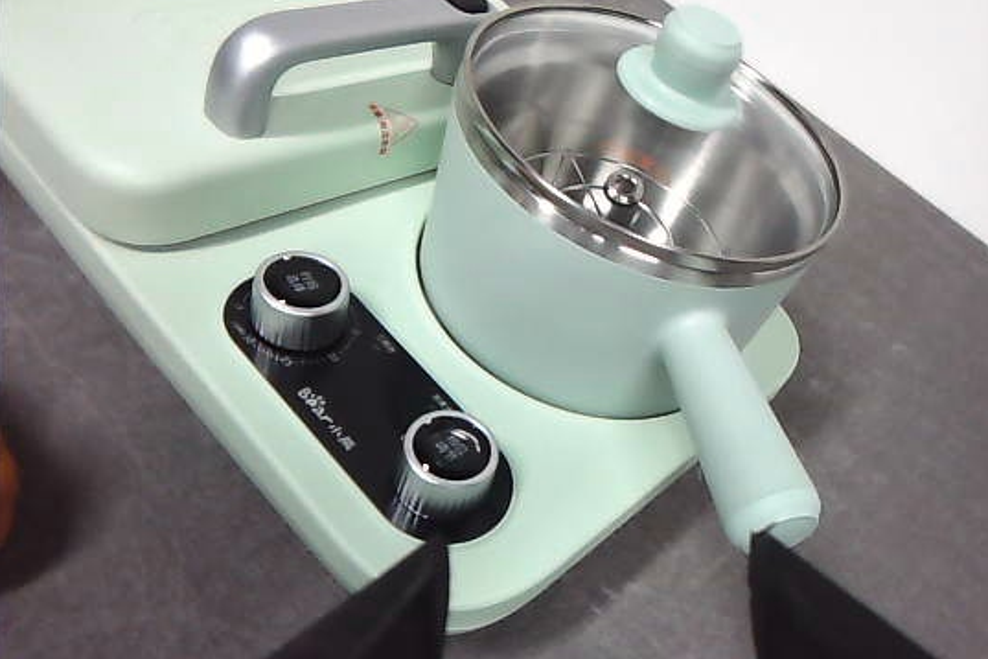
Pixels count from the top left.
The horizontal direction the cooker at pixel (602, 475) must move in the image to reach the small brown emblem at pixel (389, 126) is left.
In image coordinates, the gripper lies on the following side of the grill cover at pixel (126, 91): right.
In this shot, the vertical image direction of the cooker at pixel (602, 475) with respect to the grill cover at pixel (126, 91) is down.
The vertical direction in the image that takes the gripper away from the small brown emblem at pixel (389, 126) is down.
